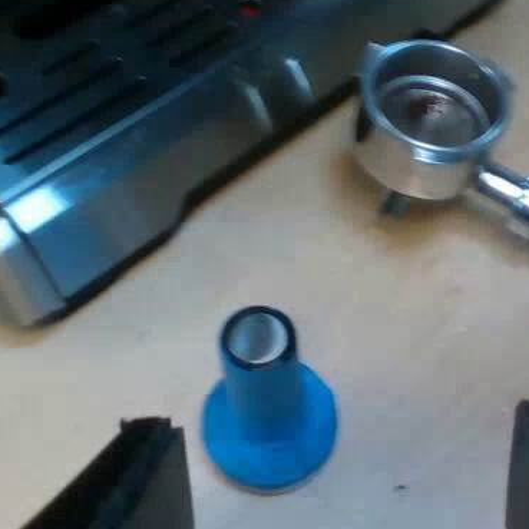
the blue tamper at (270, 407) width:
4.8 cm
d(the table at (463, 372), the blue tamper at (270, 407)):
9.6 cm
